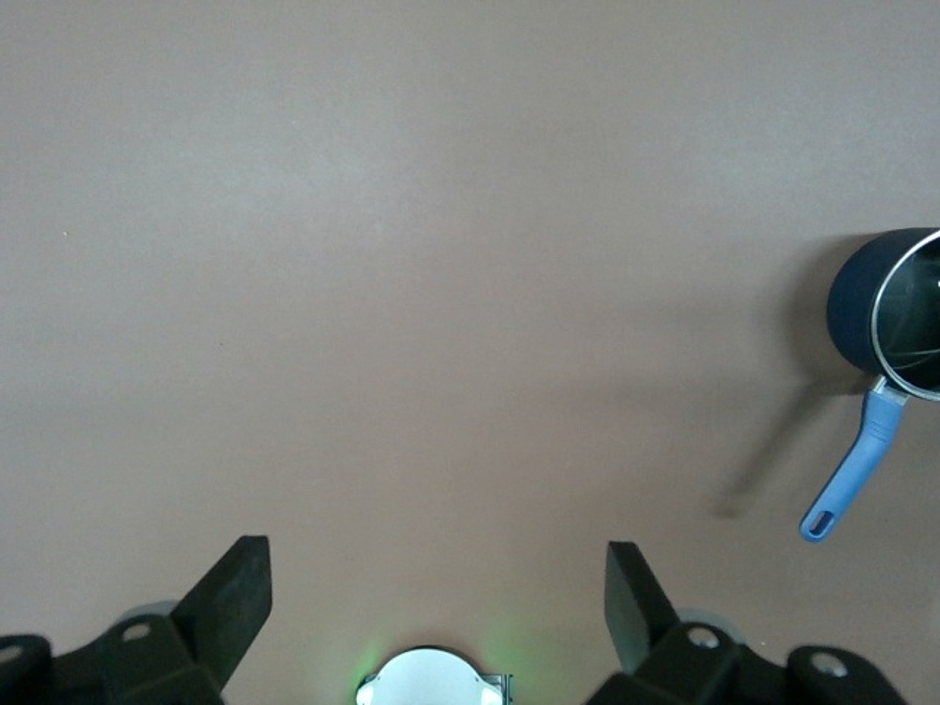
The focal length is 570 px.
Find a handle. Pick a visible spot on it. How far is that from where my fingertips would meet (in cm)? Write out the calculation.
Where the fingertips would meet: at (438, 574), depth ≈ 16.4 cm
Handle: at (883, 407), depth ≈ 55.6 cm
Ahead = object depth - fingertip depth = 55.6 - 16.4 = 39.2 cm
Right of the fingertips ≈ 41.3 cm
Down from the fingertips ≈ -1.4 cm
Distance = √(ahead² + right² + down²) = √(39.2² + 41.3² + (-1.4)²) = 57.0 cm
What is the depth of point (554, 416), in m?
0.65
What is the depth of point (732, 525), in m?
0.68
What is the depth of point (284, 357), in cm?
65.1
